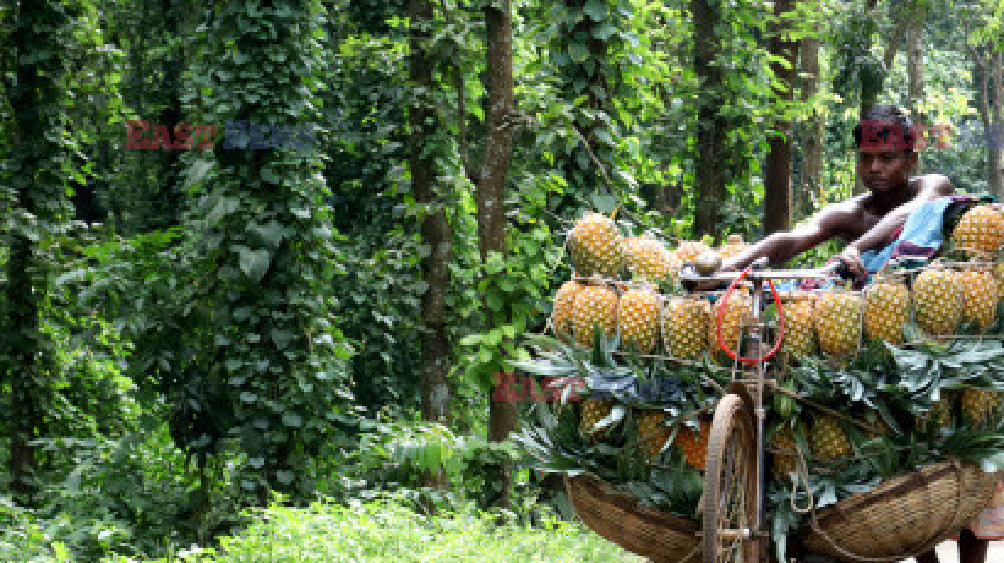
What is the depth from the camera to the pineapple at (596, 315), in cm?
730.9
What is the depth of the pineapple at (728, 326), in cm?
701.2
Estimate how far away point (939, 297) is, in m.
6.855
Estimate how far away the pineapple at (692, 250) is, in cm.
775.4
